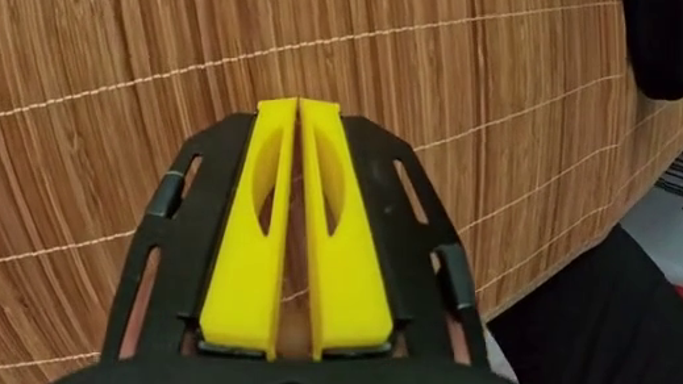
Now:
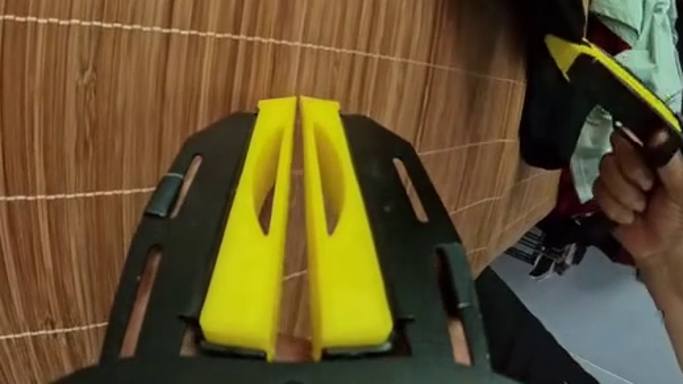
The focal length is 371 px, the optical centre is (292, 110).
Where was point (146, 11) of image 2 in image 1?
[106, 72]
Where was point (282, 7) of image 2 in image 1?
[243, 19]
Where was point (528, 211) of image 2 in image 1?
[662, 148]
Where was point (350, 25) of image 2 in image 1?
[336, 9]
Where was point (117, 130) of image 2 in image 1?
[116, 181]
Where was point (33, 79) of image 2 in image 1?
[35, 156]
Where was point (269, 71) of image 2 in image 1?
[248, 87]
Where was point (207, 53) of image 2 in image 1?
[177, 91]
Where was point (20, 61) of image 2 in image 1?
[21, 145]
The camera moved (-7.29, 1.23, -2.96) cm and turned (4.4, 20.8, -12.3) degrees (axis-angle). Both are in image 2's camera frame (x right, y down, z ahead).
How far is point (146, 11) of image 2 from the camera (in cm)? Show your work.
In image 1: (106, 72)
Lens distortion: too large to triangulate
Estimated depth: about 15.5 cm
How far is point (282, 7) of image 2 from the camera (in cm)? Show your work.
In image 1: (243, 19)
Lens distortion: small
Corrected for the turn = (243, 19) rotated by (-4.4, -20.8, 12.3) degrees = (116, 16)
Shift in x = 116 - 282 = -166 px
Pixels from centre = 116 - 292 = -176 px
Depth = (focal length * move right - pixels from centre * move ahead) / shift = (371 * (-7.29) - (-176) * (-2.96)) / (-166) = (-2704.59 - 520.96) / (-166) = -3225.55 / (-166) = 19.4 cm
